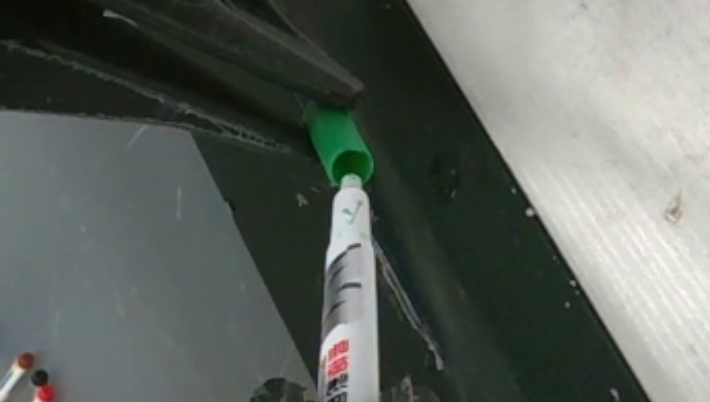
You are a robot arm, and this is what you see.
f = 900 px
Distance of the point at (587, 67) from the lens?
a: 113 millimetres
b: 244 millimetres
b
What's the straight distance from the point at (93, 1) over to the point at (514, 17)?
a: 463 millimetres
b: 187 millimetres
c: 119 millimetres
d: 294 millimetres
c
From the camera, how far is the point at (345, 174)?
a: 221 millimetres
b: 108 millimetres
a
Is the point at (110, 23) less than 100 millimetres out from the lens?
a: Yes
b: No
b
